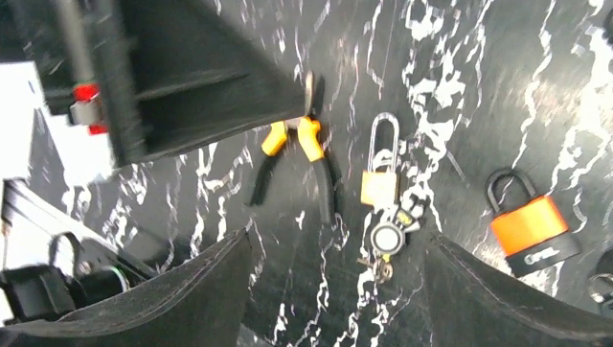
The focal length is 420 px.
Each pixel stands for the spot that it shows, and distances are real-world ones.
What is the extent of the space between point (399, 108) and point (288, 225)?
15.2cm

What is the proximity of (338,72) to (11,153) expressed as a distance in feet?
1.96

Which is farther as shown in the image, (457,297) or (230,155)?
(230,155)

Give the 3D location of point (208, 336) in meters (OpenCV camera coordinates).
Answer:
(-0.024, 0.040, 0.103)

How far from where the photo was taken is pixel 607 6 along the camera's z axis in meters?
0.25

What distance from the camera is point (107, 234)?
560mm

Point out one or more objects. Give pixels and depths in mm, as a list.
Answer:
- orange padlock (530, 224): 260 mm
- keys (384, 271): 343 mm

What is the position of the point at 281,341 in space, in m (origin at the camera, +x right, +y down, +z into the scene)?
(-0.025, 0.165, 0.406)

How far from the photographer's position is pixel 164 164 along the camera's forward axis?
494mm

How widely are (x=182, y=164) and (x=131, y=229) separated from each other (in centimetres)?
12.5

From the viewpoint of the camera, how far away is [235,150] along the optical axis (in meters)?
0.43

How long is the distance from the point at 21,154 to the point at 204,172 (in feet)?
1.34

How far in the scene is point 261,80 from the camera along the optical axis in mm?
174

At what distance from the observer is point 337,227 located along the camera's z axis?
368 millimetres

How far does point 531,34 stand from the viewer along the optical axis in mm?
277

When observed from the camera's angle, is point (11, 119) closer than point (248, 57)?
No

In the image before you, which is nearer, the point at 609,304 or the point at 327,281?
the point at 609,304

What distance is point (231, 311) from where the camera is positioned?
12.4 centimetres
